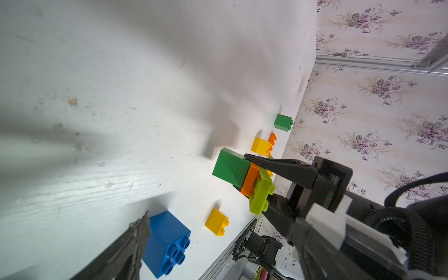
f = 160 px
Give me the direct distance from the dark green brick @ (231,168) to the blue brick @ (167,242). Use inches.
4 in
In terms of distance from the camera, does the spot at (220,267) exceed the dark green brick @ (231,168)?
Yes.
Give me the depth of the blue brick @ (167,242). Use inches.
The blue brick @ (167,242) sits about 6 in away.
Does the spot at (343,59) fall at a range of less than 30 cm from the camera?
No.
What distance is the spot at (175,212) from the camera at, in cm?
19 cm, roughly.
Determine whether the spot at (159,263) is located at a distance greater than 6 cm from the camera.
Yes.
